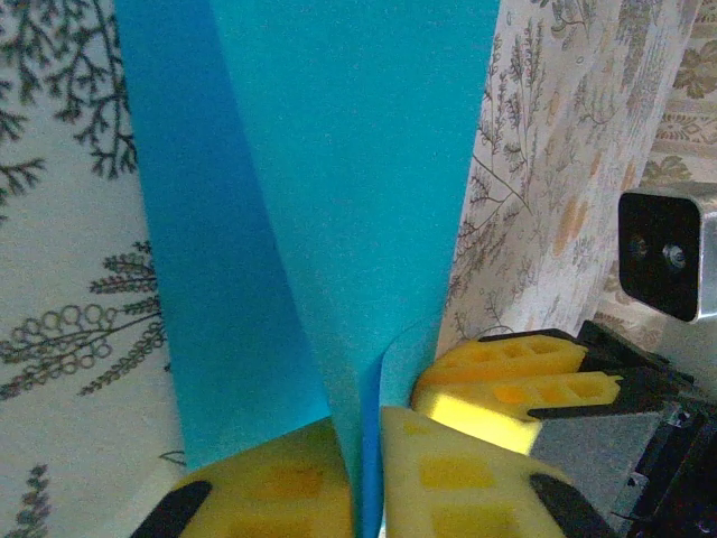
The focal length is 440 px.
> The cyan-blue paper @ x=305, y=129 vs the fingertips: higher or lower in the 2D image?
higher
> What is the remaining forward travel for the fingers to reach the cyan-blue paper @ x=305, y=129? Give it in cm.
about 1.1 cm
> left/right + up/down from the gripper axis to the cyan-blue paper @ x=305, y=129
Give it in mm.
left 12 mm / up 60 mm
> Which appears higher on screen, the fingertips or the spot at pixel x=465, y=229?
the spot at pixel x=465, y=229
